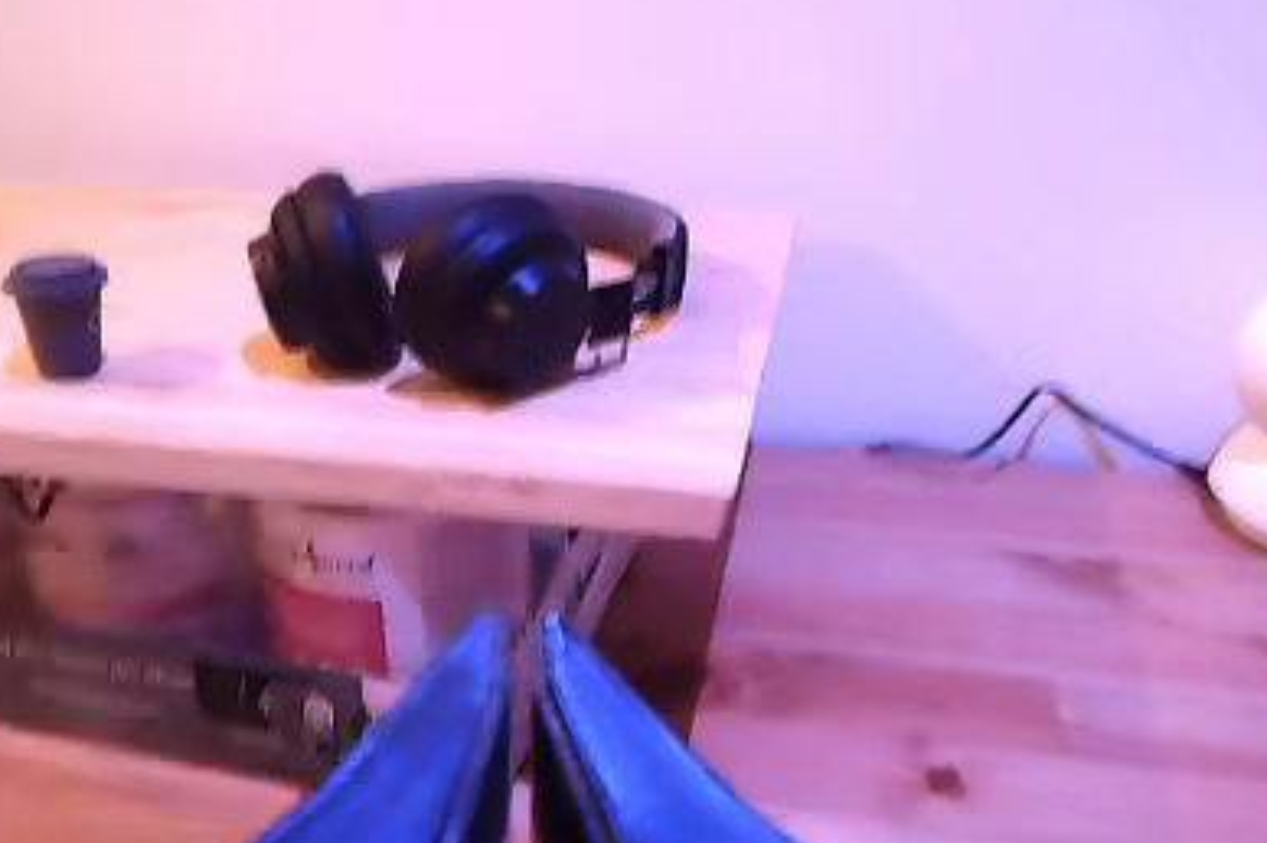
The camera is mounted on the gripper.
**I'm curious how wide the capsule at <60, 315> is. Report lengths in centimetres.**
3

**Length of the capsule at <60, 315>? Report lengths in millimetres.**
47

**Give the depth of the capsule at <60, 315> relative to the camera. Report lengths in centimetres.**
54

